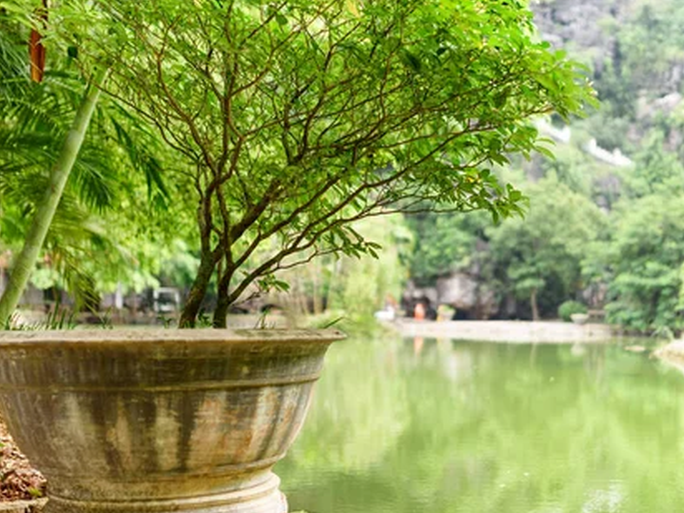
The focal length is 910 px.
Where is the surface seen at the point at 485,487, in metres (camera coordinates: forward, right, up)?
(5.89, 0.94, -1.51)

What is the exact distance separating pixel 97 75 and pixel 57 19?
0.45m

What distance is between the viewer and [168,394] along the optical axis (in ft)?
7.16

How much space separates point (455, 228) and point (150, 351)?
2970 cm

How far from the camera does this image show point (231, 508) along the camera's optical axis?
2.35 metres

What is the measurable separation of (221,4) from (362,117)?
1.67 feet

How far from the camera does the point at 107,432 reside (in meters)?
2.20

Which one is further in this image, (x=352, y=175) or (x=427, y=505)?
(x=427, y=505)

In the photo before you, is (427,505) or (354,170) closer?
(354,170)

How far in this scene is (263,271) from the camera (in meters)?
2.86

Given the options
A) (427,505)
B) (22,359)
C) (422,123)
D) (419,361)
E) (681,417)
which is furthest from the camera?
(419,361)

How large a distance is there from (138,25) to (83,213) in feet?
13.9

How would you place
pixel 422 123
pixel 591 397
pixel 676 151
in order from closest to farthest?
pixel 422 123, pixel 591 397, pixel 676 151

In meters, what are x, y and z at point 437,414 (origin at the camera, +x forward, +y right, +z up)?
(9.44, 0.99, -1.64)

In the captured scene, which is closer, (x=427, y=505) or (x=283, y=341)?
(x=283, y=341)

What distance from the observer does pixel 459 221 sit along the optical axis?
31.6 m

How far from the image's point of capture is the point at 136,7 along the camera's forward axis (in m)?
2.51

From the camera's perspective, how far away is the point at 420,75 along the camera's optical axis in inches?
96.9

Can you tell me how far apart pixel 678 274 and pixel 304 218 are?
69.0 feet

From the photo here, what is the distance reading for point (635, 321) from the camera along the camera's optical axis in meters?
25.9

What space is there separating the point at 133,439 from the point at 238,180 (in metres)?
1.04

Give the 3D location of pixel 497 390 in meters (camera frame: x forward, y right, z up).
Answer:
(11.64, 2.00, -1.73)

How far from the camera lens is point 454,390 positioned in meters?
11.5
